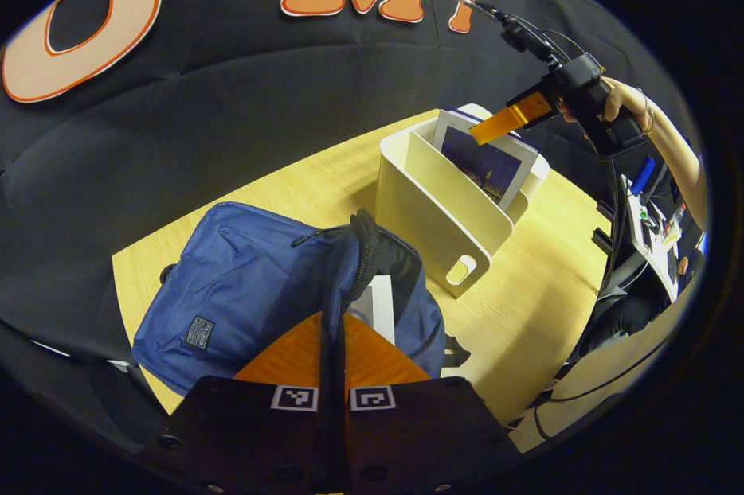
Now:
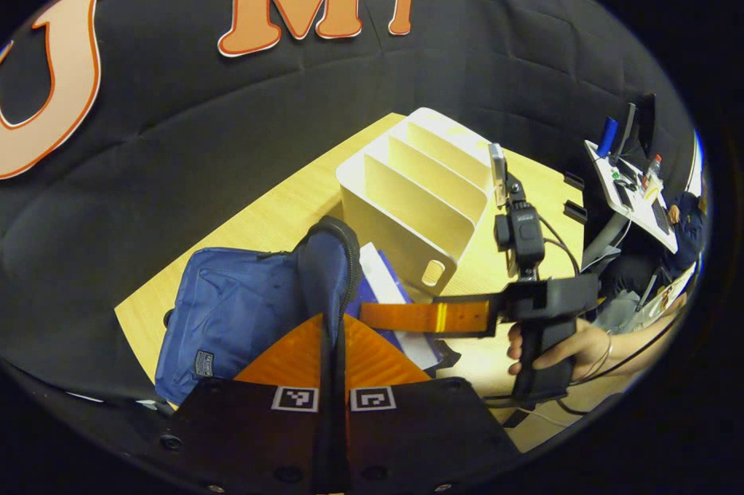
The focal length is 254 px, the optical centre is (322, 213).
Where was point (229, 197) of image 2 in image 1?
[259, 159]
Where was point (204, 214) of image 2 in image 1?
[230, 171]
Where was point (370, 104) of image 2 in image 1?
[417, 94]
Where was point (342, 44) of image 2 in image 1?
[401, 28]
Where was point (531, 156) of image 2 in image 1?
[569, 177]
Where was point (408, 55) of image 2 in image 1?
[463, 54]
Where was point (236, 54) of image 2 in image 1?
[297, 14]
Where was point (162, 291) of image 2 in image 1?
[167, 244]
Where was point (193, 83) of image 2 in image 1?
[248, 33]
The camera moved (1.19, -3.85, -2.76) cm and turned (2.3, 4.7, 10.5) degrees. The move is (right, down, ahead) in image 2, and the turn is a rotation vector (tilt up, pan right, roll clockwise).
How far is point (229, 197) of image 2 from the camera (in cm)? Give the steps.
Same point in image 1: (259, 159)
Lens distortion: too large to triangulate
Depth by eye ≈ 51.2 cm
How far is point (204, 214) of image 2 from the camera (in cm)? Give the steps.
Same point in image 1: (230, 171)
Lens distortion: too large to triangulate
Depth by eye ≈ 48.0 cm
